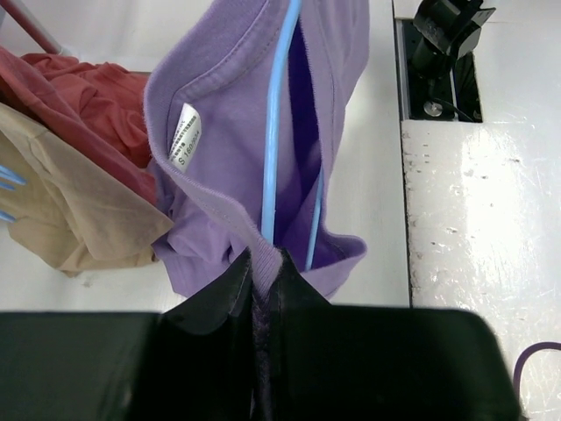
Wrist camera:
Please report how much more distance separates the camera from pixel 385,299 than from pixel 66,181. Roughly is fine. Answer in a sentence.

The camera's distance to pixel 385,299 is greater than its distance to pixel 66,181 by 18 cm.

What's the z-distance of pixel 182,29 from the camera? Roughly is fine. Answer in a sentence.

From the viewpoint of this photo, pixel 182,29 is 60 cm away.

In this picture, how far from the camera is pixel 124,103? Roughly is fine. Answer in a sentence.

Pixel 124,103 is at a depth of 52 cm.

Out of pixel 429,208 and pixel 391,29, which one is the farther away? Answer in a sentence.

Of pixel 429,208 and pixel 391,29, the one with the larger depth is pixel 391,29.

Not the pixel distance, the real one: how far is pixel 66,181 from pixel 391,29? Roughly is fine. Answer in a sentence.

Measured in 3D, the distance from pixel 66,181 to pixel 391,29 is 57 cm.

